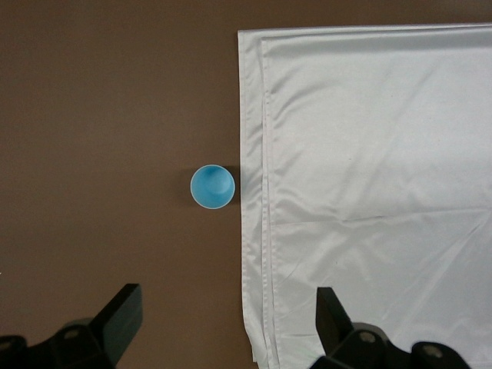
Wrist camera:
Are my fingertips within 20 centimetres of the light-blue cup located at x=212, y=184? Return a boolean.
False

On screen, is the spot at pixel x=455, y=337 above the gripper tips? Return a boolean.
False

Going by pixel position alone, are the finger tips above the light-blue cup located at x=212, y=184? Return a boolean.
False

